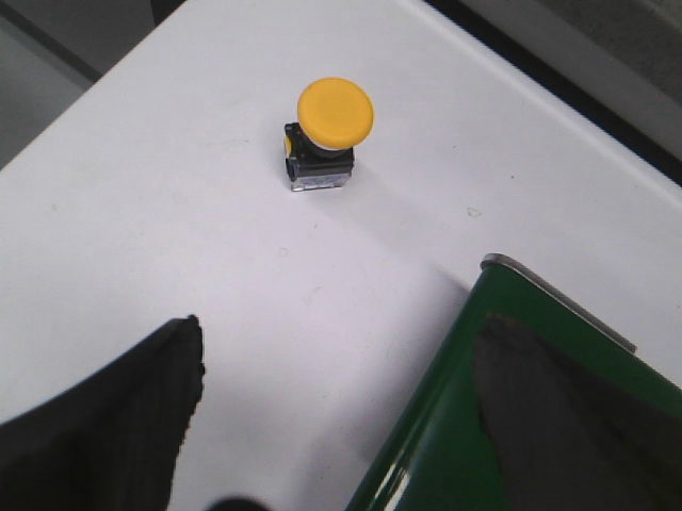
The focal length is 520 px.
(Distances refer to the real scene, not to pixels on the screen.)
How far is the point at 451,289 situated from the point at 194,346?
229 mm

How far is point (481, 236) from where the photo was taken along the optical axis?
13.19 inches

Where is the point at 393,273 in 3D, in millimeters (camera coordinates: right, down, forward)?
(31, 25, 316)

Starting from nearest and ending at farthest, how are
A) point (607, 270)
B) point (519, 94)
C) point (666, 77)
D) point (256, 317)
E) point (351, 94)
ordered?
point (351, 94), point (256, 317), point (666, 77), point (607, 270), point (519, 94)

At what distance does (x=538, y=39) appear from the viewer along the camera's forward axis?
36.4 cm

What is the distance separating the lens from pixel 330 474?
0.277 m

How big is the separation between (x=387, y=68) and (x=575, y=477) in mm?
315

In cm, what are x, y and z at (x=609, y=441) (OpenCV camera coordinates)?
(3.6, 2.8, 7.1)

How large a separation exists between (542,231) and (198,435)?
24.3cm

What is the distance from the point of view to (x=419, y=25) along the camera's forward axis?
37.3cm

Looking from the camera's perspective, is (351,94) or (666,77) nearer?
(351,94)

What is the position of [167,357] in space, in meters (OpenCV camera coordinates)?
(-0.033, 0.024, 0.101)

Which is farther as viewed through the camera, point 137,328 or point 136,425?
point 137,328

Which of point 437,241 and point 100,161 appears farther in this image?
point 437,241

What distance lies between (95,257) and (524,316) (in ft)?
0.735

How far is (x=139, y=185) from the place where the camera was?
29.9 cm

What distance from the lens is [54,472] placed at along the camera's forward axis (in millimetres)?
65

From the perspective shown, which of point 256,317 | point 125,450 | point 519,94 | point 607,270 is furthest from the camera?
point 519,94

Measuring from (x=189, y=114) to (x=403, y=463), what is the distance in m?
0.227

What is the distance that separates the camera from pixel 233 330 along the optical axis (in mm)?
288

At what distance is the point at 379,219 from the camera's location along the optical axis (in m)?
0.324

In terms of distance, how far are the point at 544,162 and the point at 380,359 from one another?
179mm

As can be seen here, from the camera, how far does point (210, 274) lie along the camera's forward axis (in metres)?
0.293
